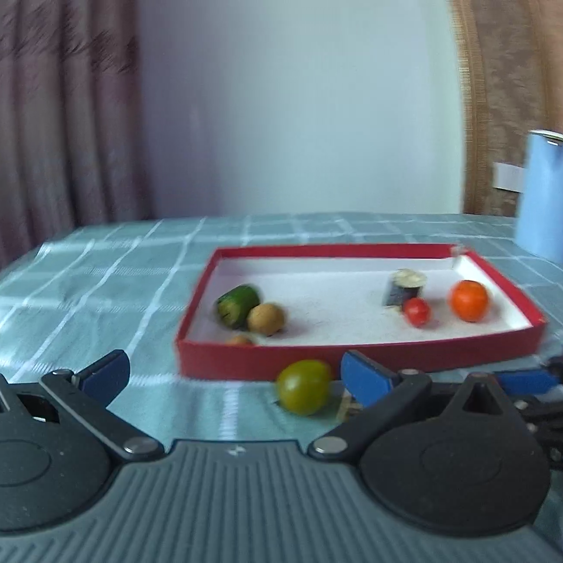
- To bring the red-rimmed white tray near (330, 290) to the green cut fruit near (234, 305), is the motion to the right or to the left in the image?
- Left
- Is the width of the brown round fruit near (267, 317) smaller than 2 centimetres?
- No
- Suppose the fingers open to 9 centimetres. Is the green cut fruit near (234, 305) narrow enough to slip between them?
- Yes
